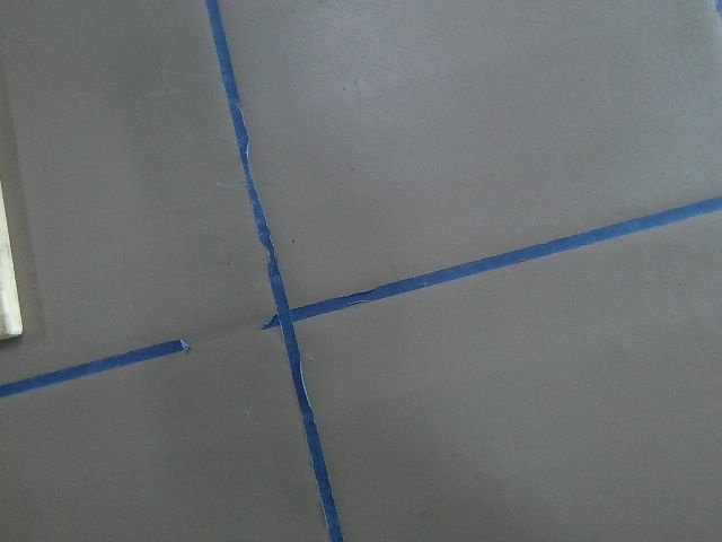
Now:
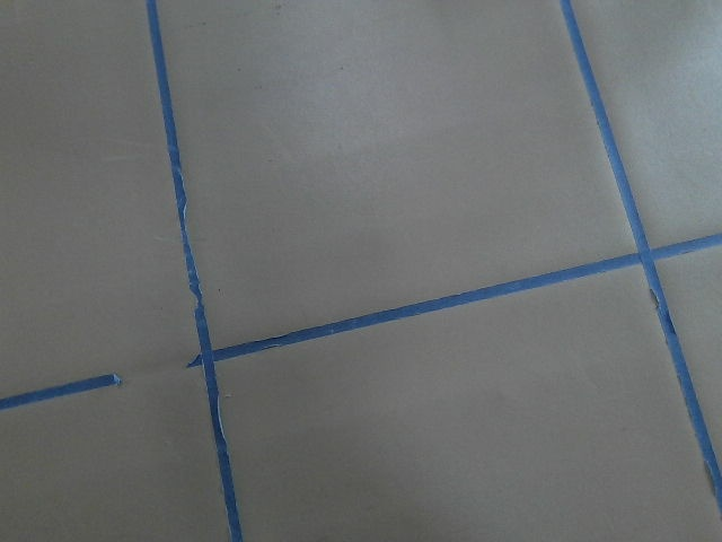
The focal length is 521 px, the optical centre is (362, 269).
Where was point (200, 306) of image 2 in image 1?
[272, 260]
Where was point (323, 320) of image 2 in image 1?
[414, 271]
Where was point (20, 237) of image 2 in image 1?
[60, 188]
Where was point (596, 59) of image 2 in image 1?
out of view
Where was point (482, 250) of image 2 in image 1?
[594, 185]
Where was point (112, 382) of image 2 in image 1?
[179, 348]
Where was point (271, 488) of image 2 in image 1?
[365, 458]
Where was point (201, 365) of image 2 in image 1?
[279, 326]
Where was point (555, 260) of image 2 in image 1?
[679, 194]
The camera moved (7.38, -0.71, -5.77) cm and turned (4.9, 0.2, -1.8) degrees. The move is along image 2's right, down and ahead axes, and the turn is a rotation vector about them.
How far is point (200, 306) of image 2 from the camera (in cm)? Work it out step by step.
In image 1: (272, 260)
Lens distortion: small
With the camera's turn undone = (272, 260) rotated by (-4.9, -0.2, 1.8) degrees = (270, 302)
Shift in x = 270 - 200 = 70 px
Pixels from centre = 270 - 362 = -92 px
Depth = (focal length · move right - pixels from centre · move ahead) / shift = (521 · 7.38 - (-92) · (-5.77)) / 70 = (3844.98 - 530.84) / 70 = 3314.14 / 70 = 47.3 cm
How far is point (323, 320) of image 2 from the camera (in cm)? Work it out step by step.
In image 1: (414, 271)
Lens distortion: small
With the camera's turn undone = (414, 271) rotated by (-4.9, -0.2, 1.8) degrees = (412, 317)
Shift in x = 412 - 323 = 89 px
Pixels from centre = 412 - 362 = 50 px
Depth = (focal length · move right - pixels from centre · move ahead) / shift = (521 · 7.38 - 50 · (-5.77)) / 89 = (3844.98 - (-288.5)) / 89 = 4133.48 / 89 = 46.4 cm
